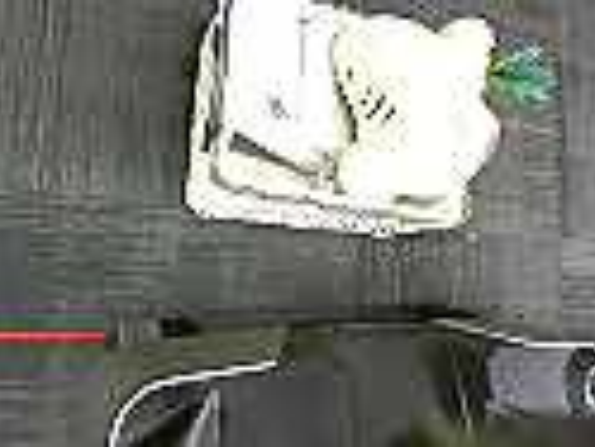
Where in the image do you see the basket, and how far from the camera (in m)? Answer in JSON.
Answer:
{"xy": [321, 211], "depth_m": 0.606}

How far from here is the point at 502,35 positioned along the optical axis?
1.000 m

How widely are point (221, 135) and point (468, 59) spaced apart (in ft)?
1.061

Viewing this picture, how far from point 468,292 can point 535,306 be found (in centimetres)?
19.0

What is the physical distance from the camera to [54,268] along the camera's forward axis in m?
0.565

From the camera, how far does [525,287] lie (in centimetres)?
94.7

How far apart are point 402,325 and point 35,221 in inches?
20.49

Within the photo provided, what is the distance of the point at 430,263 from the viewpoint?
2.780ft

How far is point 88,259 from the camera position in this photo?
0.585m

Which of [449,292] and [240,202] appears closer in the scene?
[240,202]

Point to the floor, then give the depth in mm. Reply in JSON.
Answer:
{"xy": [21, 145], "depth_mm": 564}

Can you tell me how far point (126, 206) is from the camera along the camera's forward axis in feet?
2.016

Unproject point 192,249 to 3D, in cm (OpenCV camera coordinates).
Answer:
(-16.2, 4.1, 65.1)

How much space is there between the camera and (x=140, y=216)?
62.2 centimetres

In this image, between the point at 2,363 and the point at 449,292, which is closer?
the point at 2,363

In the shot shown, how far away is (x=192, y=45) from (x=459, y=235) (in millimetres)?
620

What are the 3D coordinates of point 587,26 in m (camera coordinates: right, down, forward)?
(0.736, -0.502, 1.141)

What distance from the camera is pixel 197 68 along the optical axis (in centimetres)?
68.3

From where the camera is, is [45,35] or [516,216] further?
[516,216]
